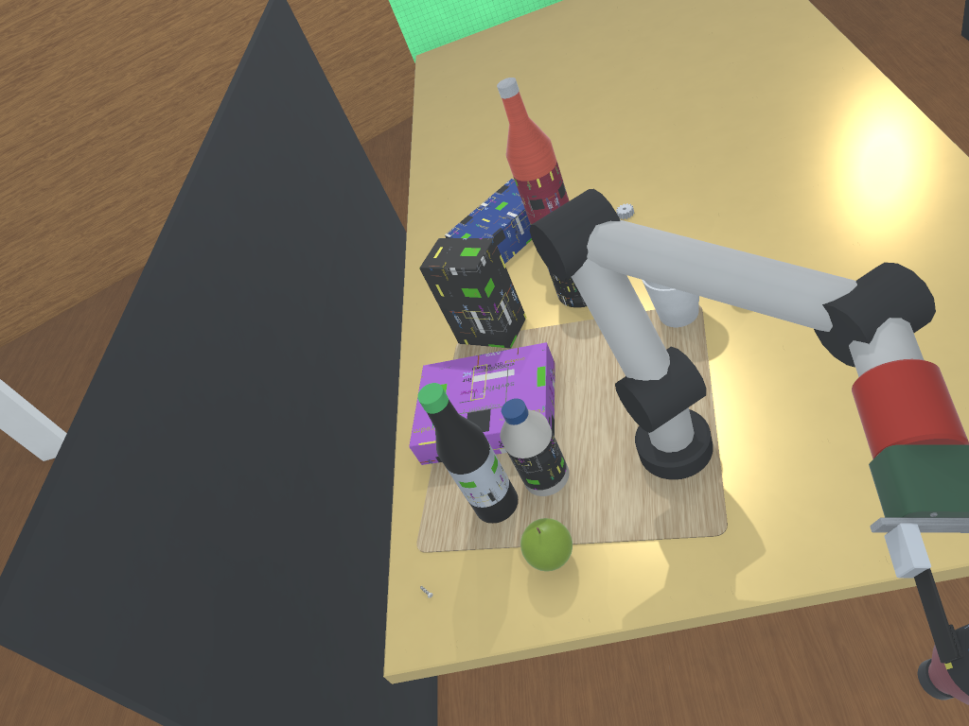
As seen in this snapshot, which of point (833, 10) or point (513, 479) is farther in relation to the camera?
point (833, 10)

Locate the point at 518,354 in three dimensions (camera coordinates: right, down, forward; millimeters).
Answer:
(49, -12, 1054)

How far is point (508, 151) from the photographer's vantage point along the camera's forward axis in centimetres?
115.5

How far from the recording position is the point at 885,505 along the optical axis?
0.583m

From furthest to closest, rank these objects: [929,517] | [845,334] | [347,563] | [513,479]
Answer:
[347,563] > [513,479] > [845,334] > [929,517]

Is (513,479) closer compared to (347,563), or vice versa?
(513,479)

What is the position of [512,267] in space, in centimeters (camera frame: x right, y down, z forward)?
(4.9, -17.0, 127.9)

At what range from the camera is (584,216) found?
2.458 feet

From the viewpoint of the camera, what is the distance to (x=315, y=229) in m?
1.750

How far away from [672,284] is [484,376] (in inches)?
15.07

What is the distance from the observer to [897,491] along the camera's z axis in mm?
566

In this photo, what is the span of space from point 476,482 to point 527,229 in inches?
22.94

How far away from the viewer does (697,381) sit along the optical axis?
2.621ft

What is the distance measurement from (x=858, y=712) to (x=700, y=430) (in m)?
0.924

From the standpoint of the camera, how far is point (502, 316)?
1101mm

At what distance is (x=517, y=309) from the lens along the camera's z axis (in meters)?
1.141

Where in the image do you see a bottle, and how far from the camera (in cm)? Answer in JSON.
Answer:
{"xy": [468, 458], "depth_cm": 83.4}

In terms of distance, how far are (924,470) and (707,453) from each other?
0.313 m
